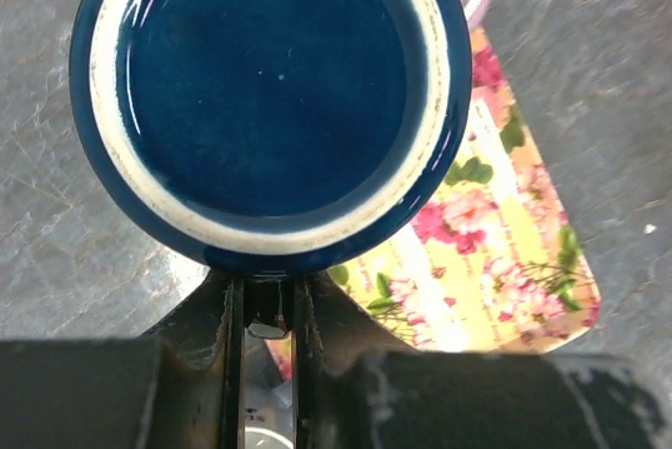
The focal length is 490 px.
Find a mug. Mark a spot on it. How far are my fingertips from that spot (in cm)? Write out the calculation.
Where the fingertips would meet: pixel (273, 248), depth: about 14.9 cm
Mug: pixel (270, 56), depth: about 9.5 cm
Forward = object depth - fingertip depth = 9.5 - 14.9 = -5.4 cm
Right of the fingertips: about 0.0 cm
Down from the fingertips: about -4.4 cm
Total distance = sqrt(forward^2 + right^2 + down^2) = sqrt((-5.4)^2 + 0.0^2 + (-4.4)^2) = 7.0 cm
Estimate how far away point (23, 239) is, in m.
0.32
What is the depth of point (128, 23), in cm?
9.2
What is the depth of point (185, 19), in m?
0.09
